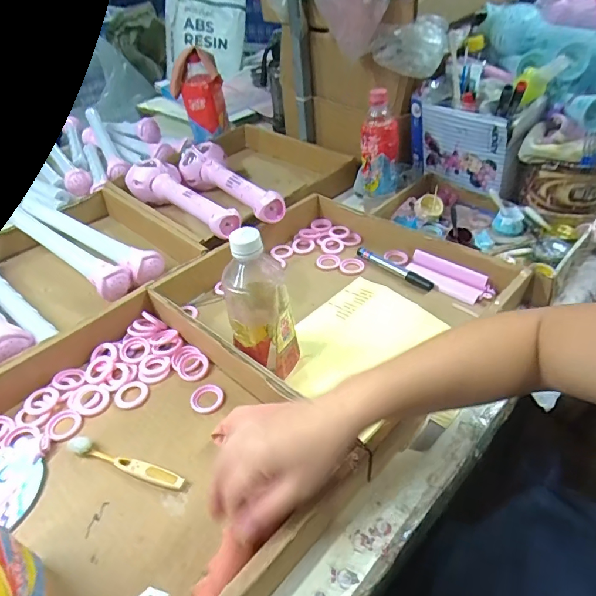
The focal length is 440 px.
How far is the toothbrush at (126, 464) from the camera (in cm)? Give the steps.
Edges: (69, 440), (184, 487)
Actual size across the view ~ 12.5 cm
Apparent size = sqrt((184 - 69)**2 + (487 - 440)**2) = 124 px
Depth = focal length * actual size / apparent size = 440 * 12.5 / 124 = 44.4 cm
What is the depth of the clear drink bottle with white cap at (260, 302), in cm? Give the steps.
Edges: (248, 225), (282, 379)
Actual size across the view ~ 17.1 cm
Apparent size = sqrt((282 - 248)**2 + (379 - 225)**2) = 158 px
Depth = focal length * actual size / apparent size = 440 * 17.1 / 158 = 47.6 cm
